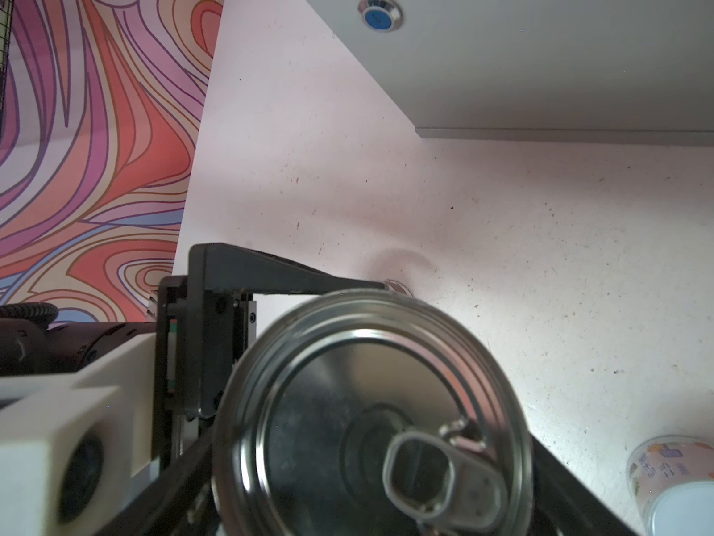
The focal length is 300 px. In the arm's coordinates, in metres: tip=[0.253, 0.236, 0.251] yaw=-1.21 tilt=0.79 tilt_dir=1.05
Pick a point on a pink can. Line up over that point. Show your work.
Pink can: pixel (696, 483)
Where the gripper would land: (362, 437)
Gap right in the picture ≈ 0.119 m
Gap up in the picture ≈ -0.061 m
Picture right, in the arm's axes = (cos(yaw), sin(yaw)) = (cos(-1.21), sin(-1.21)) = (0.353, -0.936)
Picture up, in the arm's axes = (-sin(yaw), cos(yaw)) = (0.936, 0.353)
Move = gap right × picture right + gap up × picture up = 0.119 × (0.353, -0.936) + (-0.061) × (0.936, 0.353) = (-0.015, -0.133) m
Goal = tip + move = (0.253, 0.236) + (-0.015, -0.133) = (0.238, 0.103) m
Distance to move = √((-0.015)² + (-0.133)²) = 0.134 m
Already lined up (within 0.02 m)? 0.134 ≥ 0.02, so no
